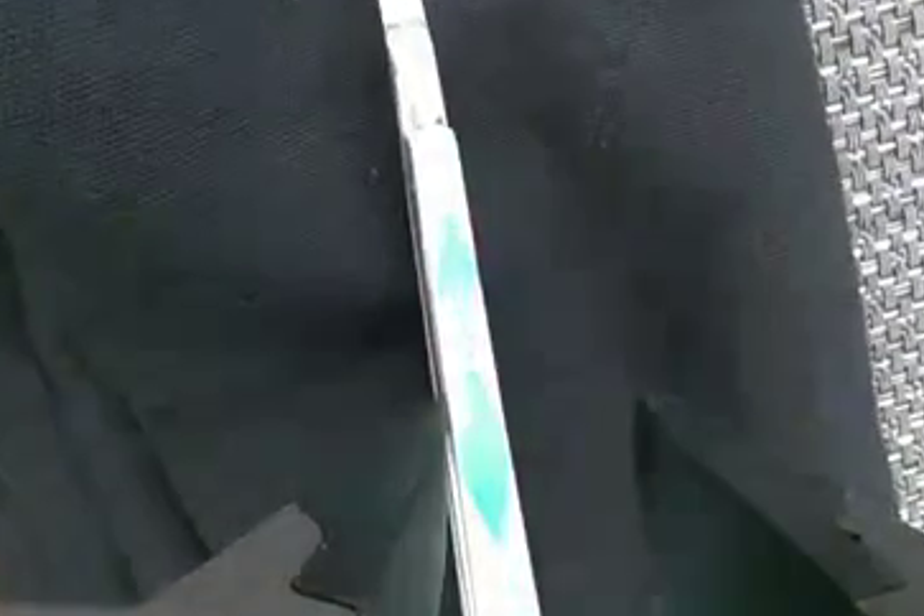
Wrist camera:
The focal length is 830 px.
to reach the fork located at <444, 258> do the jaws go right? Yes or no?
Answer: no
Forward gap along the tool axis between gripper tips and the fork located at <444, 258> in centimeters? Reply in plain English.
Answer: The forward distance from the fingertips along the tool axis to the fork located at <444, 258> is 1.3 cm.
